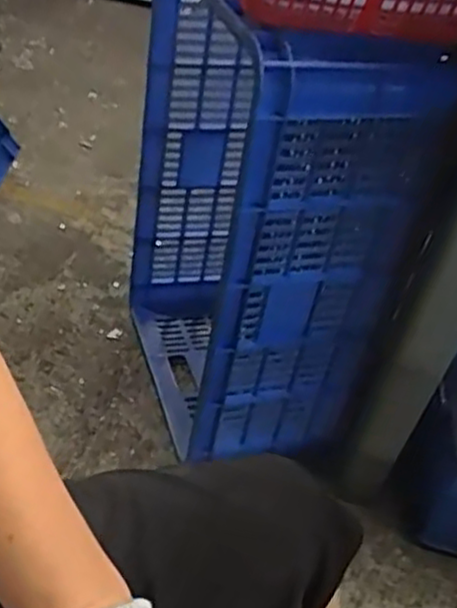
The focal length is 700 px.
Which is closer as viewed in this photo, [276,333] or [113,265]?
[276,333]

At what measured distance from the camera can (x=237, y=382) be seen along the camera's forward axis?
3.010 ft

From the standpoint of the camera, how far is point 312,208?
78.6cm

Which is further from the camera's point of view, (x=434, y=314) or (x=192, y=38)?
(x=192, y=38)

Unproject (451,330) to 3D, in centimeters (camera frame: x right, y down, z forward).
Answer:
(26.3, 3.4, 86.9)

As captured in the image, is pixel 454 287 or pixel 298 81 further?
pixel 454 287

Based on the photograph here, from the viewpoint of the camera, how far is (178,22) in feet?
3.382

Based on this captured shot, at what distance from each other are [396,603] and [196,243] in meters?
0.662

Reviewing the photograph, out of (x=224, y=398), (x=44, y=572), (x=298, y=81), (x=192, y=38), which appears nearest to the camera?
(x=44, y=572)

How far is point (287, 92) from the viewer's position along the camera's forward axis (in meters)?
0.688

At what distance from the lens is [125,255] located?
1497 mm

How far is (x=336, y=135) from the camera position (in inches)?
28.64

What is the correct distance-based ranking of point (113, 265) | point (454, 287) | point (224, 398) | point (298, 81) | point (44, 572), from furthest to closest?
1. point (113, 265)
2. point (224, 398)
3. point (454, 287)
4. point (298, 81)
5. point (44, 572)

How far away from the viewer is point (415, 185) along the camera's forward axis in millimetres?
803

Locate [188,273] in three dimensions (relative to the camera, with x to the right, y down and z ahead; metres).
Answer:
(-0.074, -0.056, 1.292)

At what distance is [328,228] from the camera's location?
0.814 metres

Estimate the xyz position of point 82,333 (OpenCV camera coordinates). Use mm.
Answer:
(-266, 54, 1260)

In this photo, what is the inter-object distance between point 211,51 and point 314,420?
56.7 centimetres

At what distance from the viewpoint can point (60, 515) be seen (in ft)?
0.970

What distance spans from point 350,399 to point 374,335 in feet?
0.347

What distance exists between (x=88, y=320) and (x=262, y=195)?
0.615 m

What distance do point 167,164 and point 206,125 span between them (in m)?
0.090

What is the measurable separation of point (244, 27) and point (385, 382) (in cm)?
48.7
